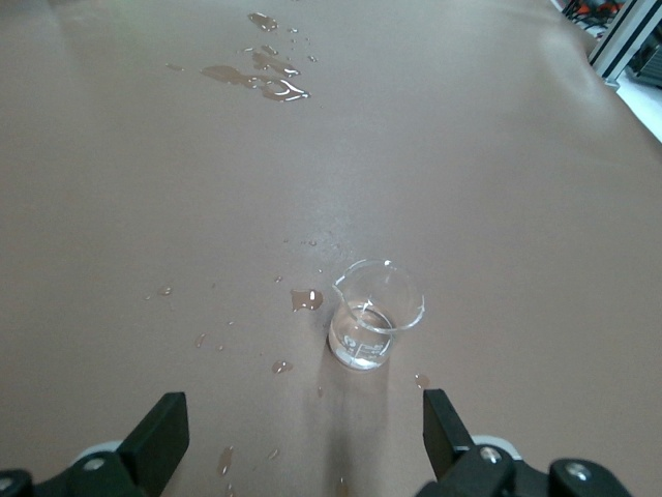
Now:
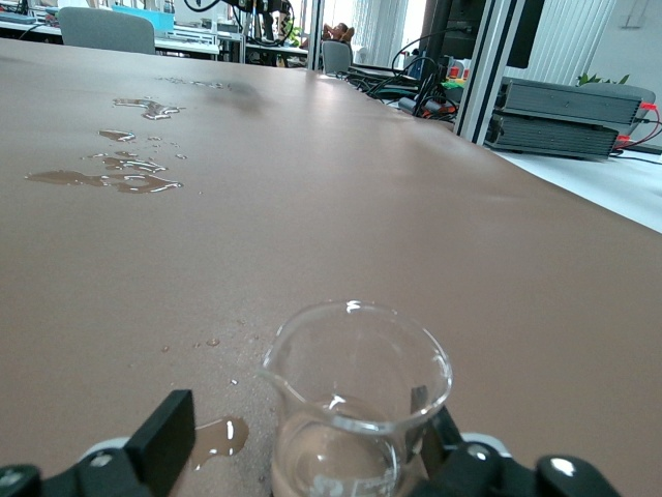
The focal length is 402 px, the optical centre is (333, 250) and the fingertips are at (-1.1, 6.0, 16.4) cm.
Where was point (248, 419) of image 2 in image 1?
[324, 294]
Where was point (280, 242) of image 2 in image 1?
[373, 171]
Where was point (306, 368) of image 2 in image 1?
[355, 288]
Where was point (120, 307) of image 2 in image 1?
[260, 204]
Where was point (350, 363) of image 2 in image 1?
[379, 291]
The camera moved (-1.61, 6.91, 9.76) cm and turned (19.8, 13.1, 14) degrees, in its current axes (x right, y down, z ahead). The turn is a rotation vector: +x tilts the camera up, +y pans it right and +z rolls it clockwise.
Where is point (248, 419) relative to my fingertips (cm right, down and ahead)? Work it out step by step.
Same point in image 1: (324, 294)
Lens distortion: small
Corrected for the turn = (324, 294) rotated by (-19.8, -13.1, -14) degrees = (255, 463)
Shift in y = 463 - 419 = 44 px
Pixels from centre = 463 - 250 = 213 px
Depth = (focal length * move down - pixels from centre * move ahead) / shift = (402 * 6.91 - 213 * 9.76) / 44 = (2777.82 - 2078.88) / 44 = 698.94 / 44 = 15.9 cm
Right of the camera = (x - centre x) * depth / focal length = (248 - 333) * 15.9 / 402 = -3.4 cm
Down from the camera = (y - centre y) * depth / focal length = (419 - 250) * 15.9 / 402 = 6.7 cm
From the fingertips = (right, down, depth) - fingertips = (-3.4, 6.7, 15.9) - (-1.1, 6.0, 16.4) = (-2.3, 0.7, -0.5) cm
If I closed now, would that point be between the fingertips? maybe
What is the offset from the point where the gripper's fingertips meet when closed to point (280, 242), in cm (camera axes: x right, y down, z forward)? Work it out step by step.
Same point in image 1: (373, 171)
Lens distortion: small
Corrected for the turn = (373, 171) rotated by (-19.8, -13.1, -14) degrees = (278, 315)
Shift in y = 315 - 242 = 73 px
Pixels from centre = 315 - 250 = 65 px
Depth = (focal length * move down - pixels from centre * move ahead) / shift = (402 * 6.91 - 65 * 9.76) / 73 = (2777.82 - 634.4) / 73 = 2143.42 / 73 = 29.4 cm
Right of the camera = (x - centre x) * depth / focal length = (280 - 333) * 29.4 / 402 = -3.9 cm
Down from the camera = (y - centre y) * depth / focal length = (242 - 250) * 29.4 / 402 = -0.6 cm
From the fingertips = (right, down, depth) - fingertips = (-3.9, -0.6, 29.4) - (-1.1, 6.0, 16.4) = (-2.8, -6.6, 13.0) cm
If I closed now, would that point be between the fingertips? no
